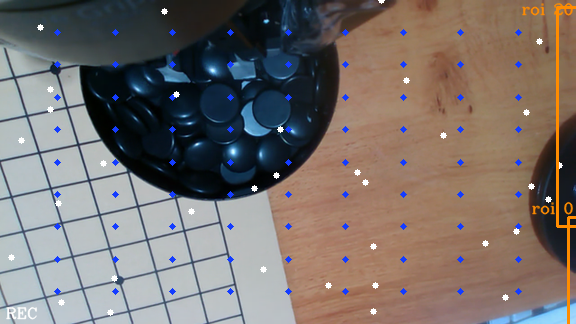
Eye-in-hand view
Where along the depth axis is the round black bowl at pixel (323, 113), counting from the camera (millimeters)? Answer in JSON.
{"result_mm": 220}

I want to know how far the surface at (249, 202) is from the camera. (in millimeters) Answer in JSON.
{"result_mm": 268}

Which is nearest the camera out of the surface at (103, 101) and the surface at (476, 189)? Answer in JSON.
{"result": "surface at (103, 101)"}

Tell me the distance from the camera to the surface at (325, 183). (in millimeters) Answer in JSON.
{"result_mm": 273}

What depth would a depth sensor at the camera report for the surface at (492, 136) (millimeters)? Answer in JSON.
{"result_mm": 283}

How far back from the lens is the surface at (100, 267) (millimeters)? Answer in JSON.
{"result_mm": 263}

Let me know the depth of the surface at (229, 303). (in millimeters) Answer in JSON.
{"result_mm": 279}

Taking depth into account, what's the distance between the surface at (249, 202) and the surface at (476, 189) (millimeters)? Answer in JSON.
{"result_mm": 160}

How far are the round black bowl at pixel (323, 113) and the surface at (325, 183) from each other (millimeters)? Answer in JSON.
{"result_mm": 67}

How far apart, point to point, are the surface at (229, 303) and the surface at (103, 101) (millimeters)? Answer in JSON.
{"result_mm": 156}

